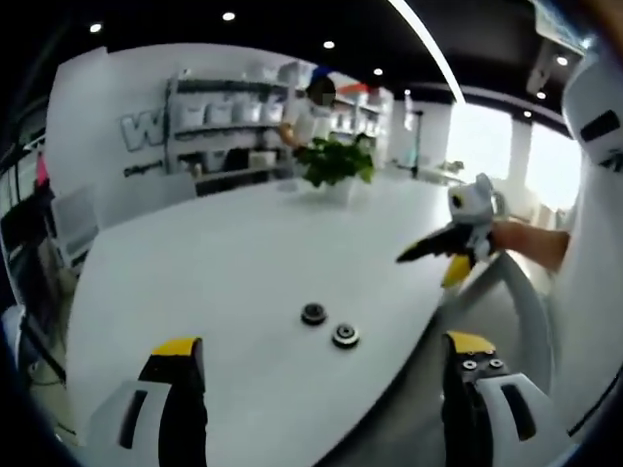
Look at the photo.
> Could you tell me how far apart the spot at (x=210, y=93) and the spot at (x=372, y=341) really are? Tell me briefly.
Around 9.6 ft.
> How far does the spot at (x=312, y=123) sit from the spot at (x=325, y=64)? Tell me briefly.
Best guess: 8.0 ft.
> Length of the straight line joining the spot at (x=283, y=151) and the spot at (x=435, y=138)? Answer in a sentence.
That's roughly 12.3 ft.
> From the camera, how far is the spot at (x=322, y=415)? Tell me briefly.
0.6 ft, roughly.
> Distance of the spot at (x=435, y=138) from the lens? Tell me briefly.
Roughly 13.6 ft.
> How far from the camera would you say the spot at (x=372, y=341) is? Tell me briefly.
Approximately 1.0 ft.
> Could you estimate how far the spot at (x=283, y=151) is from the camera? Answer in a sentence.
Its depth is about 10.0 ft.
